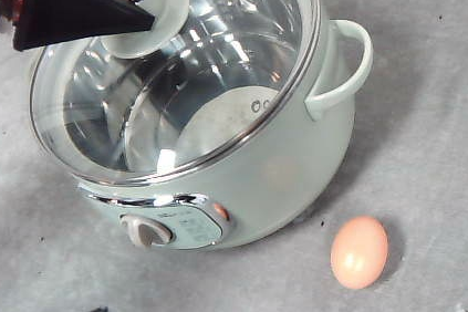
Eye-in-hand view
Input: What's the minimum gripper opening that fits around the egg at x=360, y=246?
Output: approximately 0.042 m
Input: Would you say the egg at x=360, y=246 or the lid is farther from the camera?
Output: the lid
